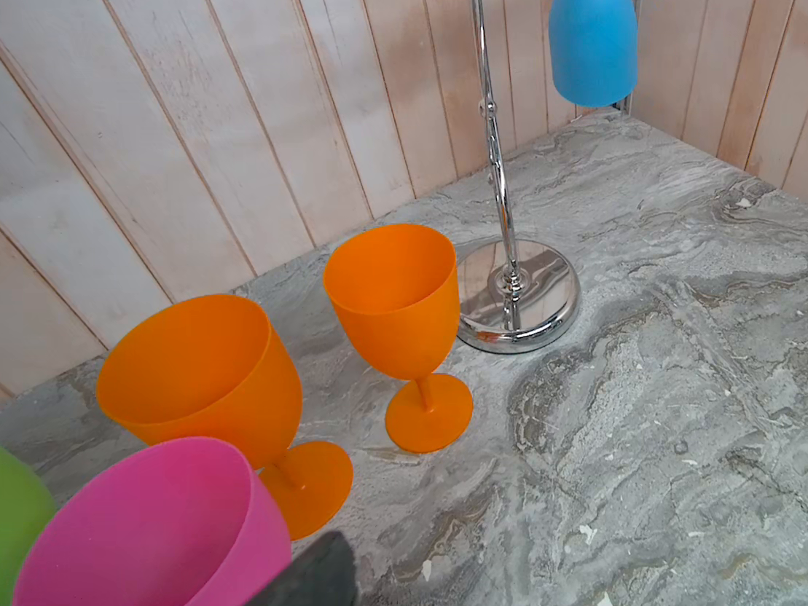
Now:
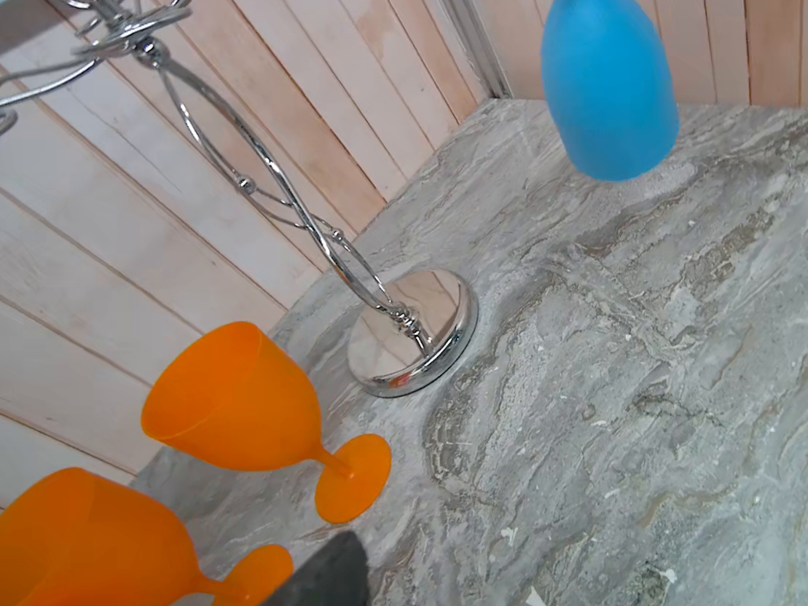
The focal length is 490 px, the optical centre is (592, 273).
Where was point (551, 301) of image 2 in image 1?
[655, 326]
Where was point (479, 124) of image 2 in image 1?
[600, 126]
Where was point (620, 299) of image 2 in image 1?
[723, 354]
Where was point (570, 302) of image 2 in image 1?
[673, 335]
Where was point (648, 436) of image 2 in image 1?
[737, 494]
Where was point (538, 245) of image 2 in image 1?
[647, 267]
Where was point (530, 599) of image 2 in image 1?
[602, 604]
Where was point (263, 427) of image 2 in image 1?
[427, 336]
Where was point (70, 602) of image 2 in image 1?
[220, 431]
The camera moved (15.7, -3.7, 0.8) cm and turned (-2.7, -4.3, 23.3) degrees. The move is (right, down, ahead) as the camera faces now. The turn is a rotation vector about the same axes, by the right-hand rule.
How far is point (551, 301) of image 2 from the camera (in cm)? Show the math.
In image 1: (655, 326)
Lens distortion: small
With the camera's turn undone = (655, 326) rotated by (2.7, 4.3, -23.3) degrees = (703, 267)
Parallax in x = 703 - 551 = 152 px
Pixels from centre = 703 - 592 = 111 px
Depth = (focal length * move right - pixels from centre * move ahead) / parallax = (490 * 15.7 - 111 * 0.8) / 152 = (7693 - 88.8) / 152 = 7604.2 / 152 = 50.0 cm
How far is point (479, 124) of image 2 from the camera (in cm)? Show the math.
In image 1: (600, 126)
Lens distortion: small, but non-square pixels can throw off triangulation
Depth by eye ~ 79.9 cm
